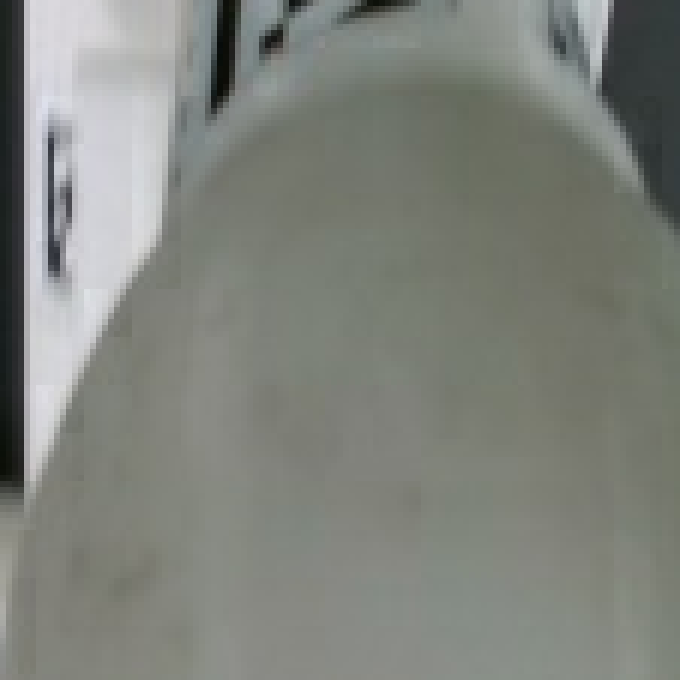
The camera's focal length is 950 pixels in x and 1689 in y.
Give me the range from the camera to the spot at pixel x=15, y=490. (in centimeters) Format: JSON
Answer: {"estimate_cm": 21.2}
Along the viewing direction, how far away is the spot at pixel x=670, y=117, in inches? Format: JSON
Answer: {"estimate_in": 8.6}
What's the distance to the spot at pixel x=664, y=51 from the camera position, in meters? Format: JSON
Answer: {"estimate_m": 0.214}
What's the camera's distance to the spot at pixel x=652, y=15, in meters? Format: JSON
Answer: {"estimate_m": 0.212}
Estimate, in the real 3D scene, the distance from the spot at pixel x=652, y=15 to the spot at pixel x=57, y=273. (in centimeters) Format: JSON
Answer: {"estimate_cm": 13.3}
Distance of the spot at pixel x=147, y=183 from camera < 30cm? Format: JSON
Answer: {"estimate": true}
